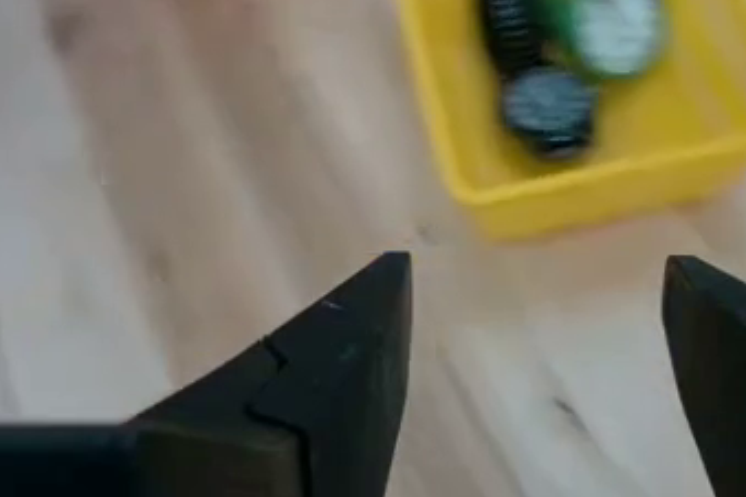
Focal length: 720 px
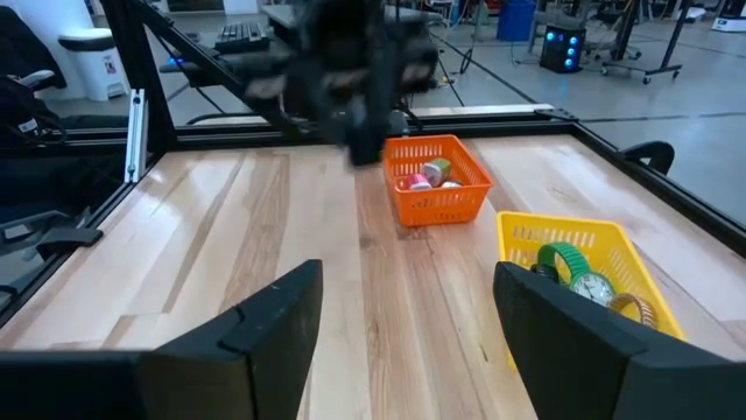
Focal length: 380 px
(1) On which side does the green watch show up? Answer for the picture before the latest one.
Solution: right
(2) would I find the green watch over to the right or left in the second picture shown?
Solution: right
